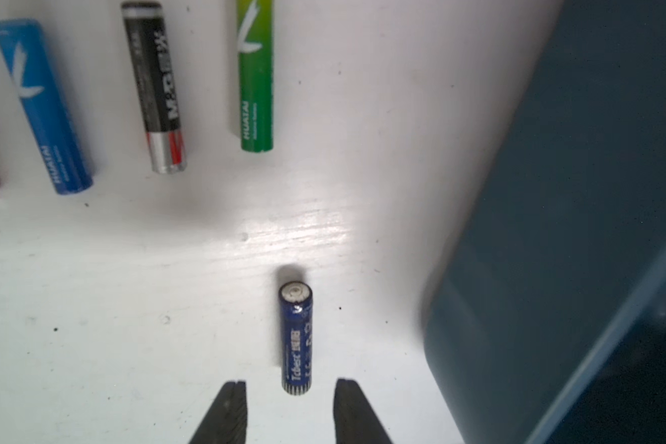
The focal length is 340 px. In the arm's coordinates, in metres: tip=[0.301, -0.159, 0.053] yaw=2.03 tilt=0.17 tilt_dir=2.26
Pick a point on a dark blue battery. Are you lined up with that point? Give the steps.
Dark blue battery: at (296, 292)
Where the gripper would land: (279, 307)
Offset right in the picture ~ 0.007 m
Offset up in the picture ~ 0.005 m
Picture right, in the arm's axes = (cos(yaw), sin(yaw)) = (cos(2.03), sin(2.03)) = (-0.443, 0.896)
Picture up, in the arm's axes = (-sin(yaw), cos(yaw)) = (-0.896, -0.443)
Move = offset right * picture right + offset up * picture up = 0.007 * (-0.443, 0.896) + 0.005 * (-0.896, -0.443) = (-0.008, 0.004) m
New position = tip + move = (0.301, -0.159) + (-0.008, 0.004) = (0.293, -0.155) m
Length of the move = sqrt((-0.008)**2 + 0.004**2) = 0.009 m
Lined up (within 0.02 m)? 0.009 < 0.02, so yes
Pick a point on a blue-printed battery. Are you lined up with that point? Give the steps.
Blue-printed battery: at (18, 34)
Where the gripper would land: (279, 307)
Offset right in the picture ~ -0.062 m
Offset up in the picture ~ 0.087 m
Picture right, in the arm's axes = (cos(yaw), sin(yaw)) = (cos(2.03), sin(2.03)) = (-0.443, 0.896)
Picture up, in the arm's axes = (-sin(yaw), cos(yaw)) = (-0.896, -0.443)
Move = offset right * picture right + offset up * picture up = -0.062 * (-0.443, 0.896) + 0.087 * (-0.896, -0.443) = (-0.050, -0.094) m
New position = tip + move = (0.301, -0.159) + (-0.050, -0.094) = (0.251, -0.253) m
Length of the move = sqrt((-0.050)**2 + (-0.094)**2) = 0.106 m
Lined up (within 0.02 m)? 0.106 >= 0.02, so no
